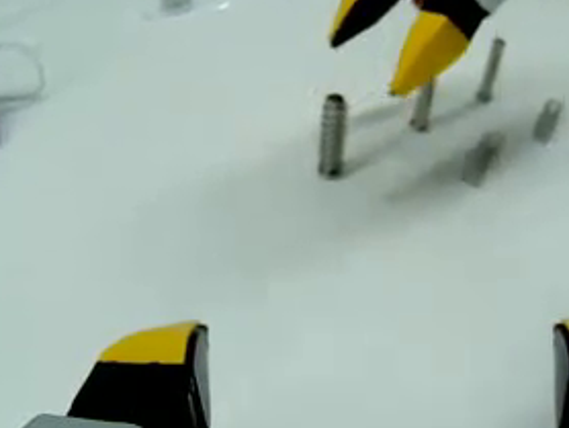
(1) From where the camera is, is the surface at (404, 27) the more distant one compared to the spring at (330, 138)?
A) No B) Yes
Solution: B
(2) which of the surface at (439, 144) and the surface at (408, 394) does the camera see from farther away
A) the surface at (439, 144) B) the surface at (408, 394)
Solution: A
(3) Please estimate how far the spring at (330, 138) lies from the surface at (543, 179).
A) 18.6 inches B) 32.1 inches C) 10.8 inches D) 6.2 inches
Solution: D
